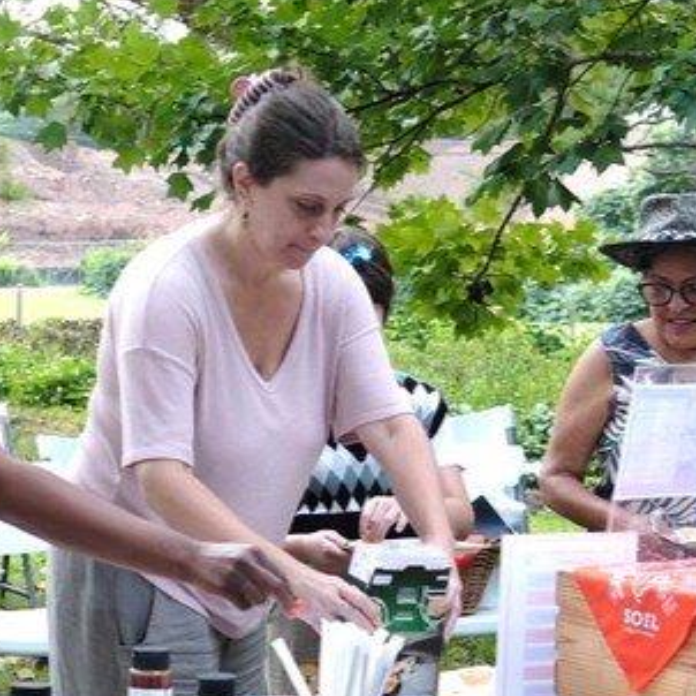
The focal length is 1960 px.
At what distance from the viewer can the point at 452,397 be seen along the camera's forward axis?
18.4 metres

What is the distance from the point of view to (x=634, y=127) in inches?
255

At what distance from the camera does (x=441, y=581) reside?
2.89 meters

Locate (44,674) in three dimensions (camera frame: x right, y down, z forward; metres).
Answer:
(-1.11, 1.19, 7.08)

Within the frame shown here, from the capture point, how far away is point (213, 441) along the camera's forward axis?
3.32m

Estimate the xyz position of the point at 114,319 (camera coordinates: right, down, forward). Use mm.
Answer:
(-395, -48, 3321)

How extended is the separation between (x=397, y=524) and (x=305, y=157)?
101 centimetres

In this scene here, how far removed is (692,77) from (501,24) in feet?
2.84

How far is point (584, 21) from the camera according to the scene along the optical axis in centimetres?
632

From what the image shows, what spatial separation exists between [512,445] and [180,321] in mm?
3467

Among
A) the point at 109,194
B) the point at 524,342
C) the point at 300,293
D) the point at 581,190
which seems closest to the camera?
the point at 300,293

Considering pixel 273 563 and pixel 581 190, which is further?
pixel 581 190

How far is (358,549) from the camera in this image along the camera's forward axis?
2.87 m

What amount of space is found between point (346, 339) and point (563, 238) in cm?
391

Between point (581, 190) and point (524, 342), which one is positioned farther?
point (524, 342)

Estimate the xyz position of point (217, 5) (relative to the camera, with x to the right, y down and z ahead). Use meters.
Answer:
(-0.47, -1.24, 7.23)

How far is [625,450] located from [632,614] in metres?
0.38

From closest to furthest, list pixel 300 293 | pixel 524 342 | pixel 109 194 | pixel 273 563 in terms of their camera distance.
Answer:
pixel 273 563 < pixel 300 293 < pixel 524 342 < pixel 109 194

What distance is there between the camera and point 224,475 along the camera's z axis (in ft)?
10.9

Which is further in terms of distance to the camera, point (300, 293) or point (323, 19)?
point (323, 19)

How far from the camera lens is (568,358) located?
22214mm

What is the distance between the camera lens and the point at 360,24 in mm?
6994

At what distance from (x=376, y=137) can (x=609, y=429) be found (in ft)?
10.1
